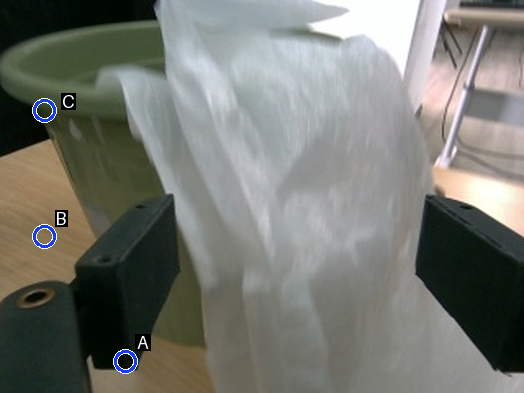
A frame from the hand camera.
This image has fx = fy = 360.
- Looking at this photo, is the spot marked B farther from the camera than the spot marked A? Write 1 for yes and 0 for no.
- 1
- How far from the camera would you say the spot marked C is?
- 15.9 centimetres.
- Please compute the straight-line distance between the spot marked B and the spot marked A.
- 36.6 centimetres.
